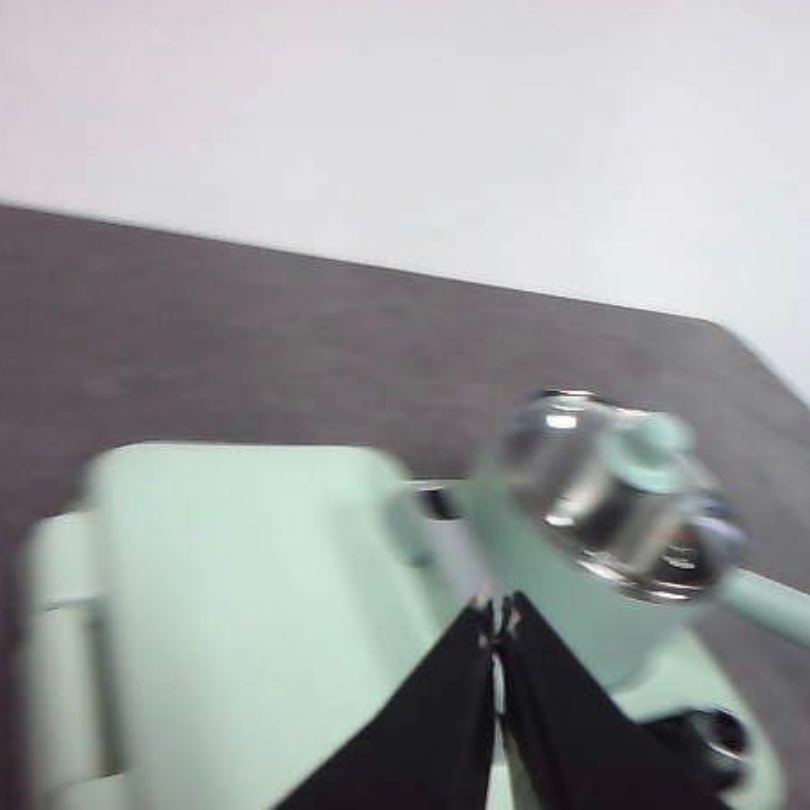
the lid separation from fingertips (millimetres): 318
